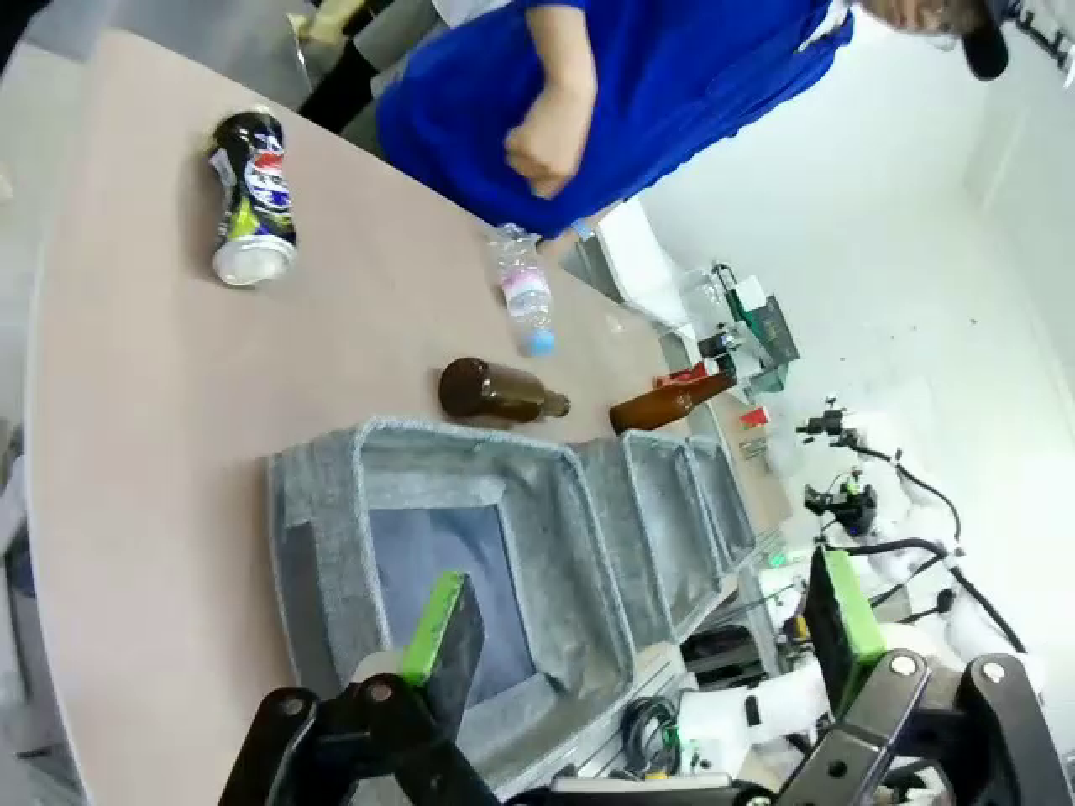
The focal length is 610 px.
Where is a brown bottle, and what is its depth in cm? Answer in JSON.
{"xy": [479, 387], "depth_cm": 52.3}
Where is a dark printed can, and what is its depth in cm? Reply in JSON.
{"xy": [256, 251], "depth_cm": 34.7}
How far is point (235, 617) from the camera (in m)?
0.296
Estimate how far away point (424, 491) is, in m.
0.462
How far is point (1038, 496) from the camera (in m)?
2.591
